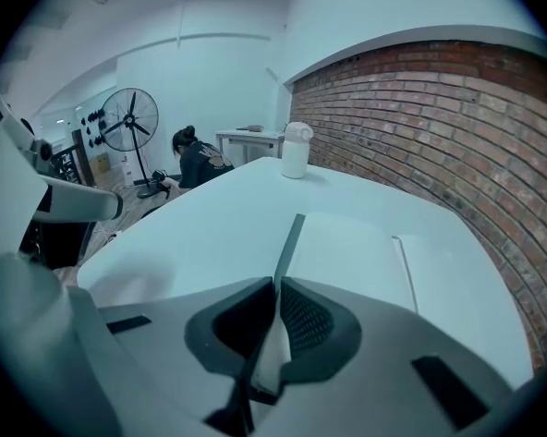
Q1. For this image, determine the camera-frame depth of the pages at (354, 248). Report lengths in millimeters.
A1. approx. 160 mm

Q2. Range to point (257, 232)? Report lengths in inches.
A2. approx. 7.7 in

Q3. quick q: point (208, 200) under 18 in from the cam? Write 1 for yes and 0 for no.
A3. 1

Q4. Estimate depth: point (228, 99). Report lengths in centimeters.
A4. approx. 149.2 cm

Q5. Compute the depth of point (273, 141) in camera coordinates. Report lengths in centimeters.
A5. approx. 116.8 cm

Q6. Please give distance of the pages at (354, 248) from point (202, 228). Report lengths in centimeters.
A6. approx. 20.9 cm

